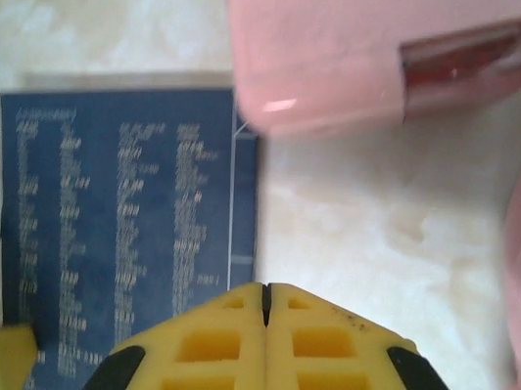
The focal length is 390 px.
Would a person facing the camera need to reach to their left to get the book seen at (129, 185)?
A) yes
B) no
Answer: B) no
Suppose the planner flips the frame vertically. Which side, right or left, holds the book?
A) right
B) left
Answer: B) left
